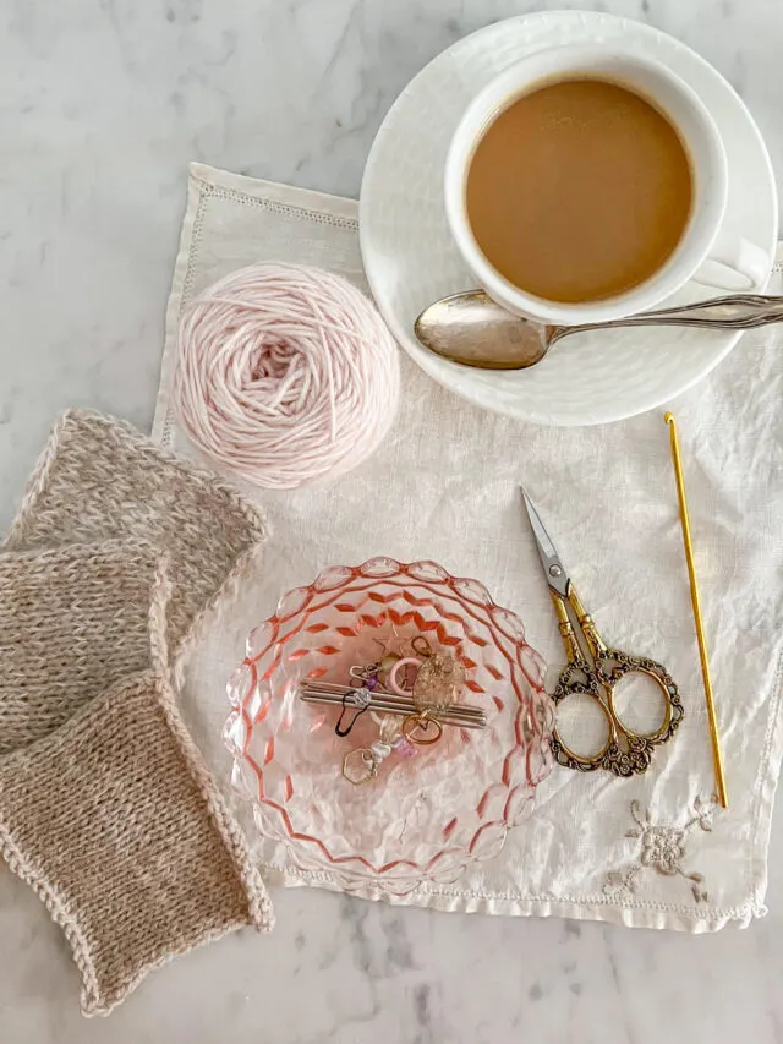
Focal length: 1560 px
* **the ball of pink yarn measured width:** 3.3 inches
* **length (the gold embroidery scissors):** 4.7 inches
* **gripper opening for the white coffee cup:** 3.8 inches
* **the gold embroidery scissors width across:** 1.6 inches
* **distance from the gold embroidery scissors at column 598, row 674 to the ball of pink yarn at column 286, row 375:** 6.6 inches
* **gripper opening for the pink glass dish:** 4.7 inches
